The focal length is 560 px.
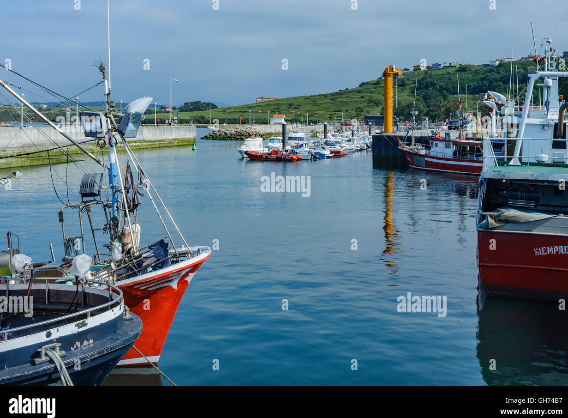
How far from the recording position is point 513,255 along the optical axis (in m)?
15.4

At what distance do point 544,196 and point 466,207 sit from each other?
19.9m

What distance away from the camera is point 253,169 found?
68615 mm

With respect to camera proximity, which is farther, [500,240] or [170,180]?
[170,180]

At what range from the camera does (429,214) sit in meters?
34.9

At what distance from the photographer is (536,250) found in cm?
1510

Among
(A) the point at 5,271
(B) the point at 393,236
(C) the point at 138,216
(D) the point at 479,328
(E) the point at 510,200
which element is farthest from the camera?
(C) the point at 138,216

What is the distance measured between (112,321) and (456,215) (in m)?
27.6

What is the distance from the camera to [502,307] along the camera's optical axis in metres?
16.5

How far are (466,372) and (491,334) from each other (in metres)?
2.59

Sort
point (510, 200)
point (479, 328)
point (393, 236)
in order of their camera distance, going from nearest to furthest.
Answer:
point (479, 328), point (510, 200), point (393, 236)

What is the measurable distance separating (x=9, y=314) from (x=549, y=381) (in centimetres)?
1150

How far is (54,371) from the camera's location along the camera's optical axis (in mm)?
9015

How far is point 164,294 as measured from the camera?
43.5 feet

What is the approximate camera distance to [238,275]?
20610 mm

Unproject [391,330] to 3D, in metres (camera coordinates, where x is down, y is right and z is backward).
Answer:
(3.26, 2.91, -15.10)

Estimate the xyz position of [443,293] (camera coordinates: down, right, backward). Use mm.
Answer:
(2758, 5186, -18185)

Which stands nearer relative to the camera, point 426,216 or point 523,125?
point 523,125

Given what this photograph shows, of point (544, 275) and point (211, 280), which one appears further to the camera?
point (211, 280)

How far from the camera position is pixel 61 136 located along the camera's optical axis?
71.0 m

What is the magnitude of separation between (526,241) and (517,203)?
3.12 metres

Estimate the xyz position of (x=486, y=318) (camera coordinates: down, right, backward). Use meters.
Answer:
(3.11, 5.76, -15.92)

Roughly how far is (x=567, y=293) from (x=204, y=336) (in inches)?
393
